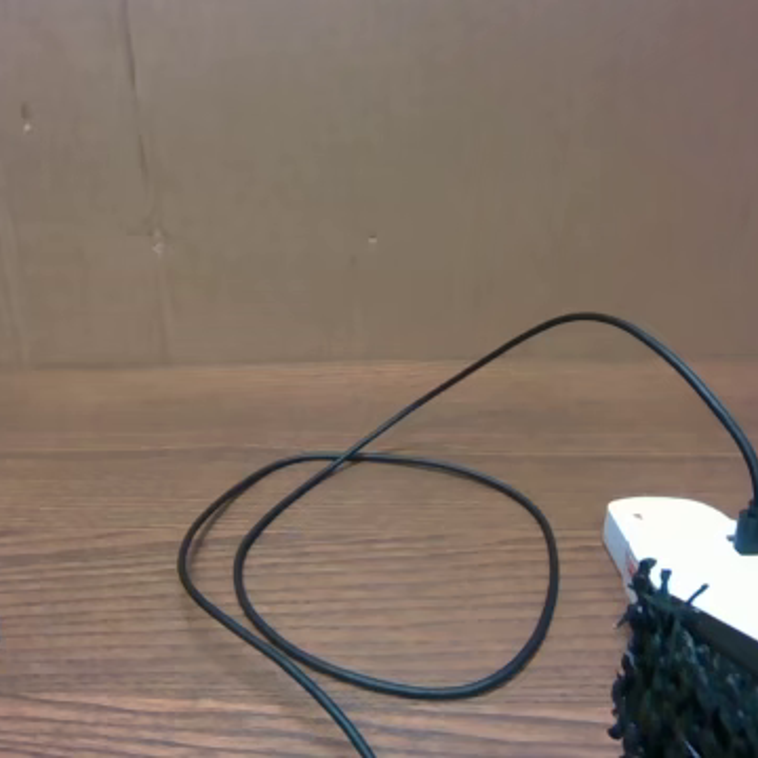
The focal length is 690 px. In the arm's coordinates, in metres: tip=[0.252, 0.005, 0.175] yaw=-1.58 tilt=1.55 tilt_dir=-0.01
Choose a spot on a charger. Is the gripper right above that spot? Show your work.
Charger: at (756, 529)
Spot straight below the gripper: below the picture
Gap right in the picture ≈ 0.185 m
Gap up in the picture ≈ 0.159 m
Picture right, in the arm's axes = (cos(yaw), sin(yaw)) = (cos(-1.58), sin(-1.58)) = (-0.009, -1.000)
Picture up, in the arm's axes = (-sin(yaw), cos(yaw)) = (1.000, -0.009)
Move = gap right · picture right + gap up · picture up = 0.185 · (-0.009, -1.000) + 0.159 · (1.000, -0.009) = (0.157, -0.186) m
Target = tip + move = (0.252, 0.005) + (0.157, -0.186) = (0.409, -0.181) m
Distance to move = √(0.157² + (-0.186)²) = 0.243 m
Lined up (within 0.02 m)? 0.243 ≥ 0.02, so no
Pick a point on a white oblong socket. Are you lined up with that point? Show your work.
White oblong socket: at (712, 559)
Spot straight below the gripper: below the picture
Gap right in the picture ≈ 0.169 m
Gap up in the picture ≈ 0.159 m
Picture right, in the arm's axes = (cos(yaw), sin(yaw)) = (cos(-1.58), sin(-1.58)) = (-0.009, -1.000)
Picture up, in the arm's axes = (-sin(yaw), cos(yaw)) = (1.000, -0.009)
Move = gap right · picture right + gap up · picture up = 0.169 · (-0.009, -1.000) + 0.159 · (1.000, -0.009) = (0.157, -0.170) m
Target = tip + move = (0.252, 0.005) + (0.157, -0.170) = (0.409, -0.165) m
Distance to move = √(0.157² + (-0.170)²) = 0.231 m
Lined up (within 0.02 m)? 0.231 ≥ 0.02, so no
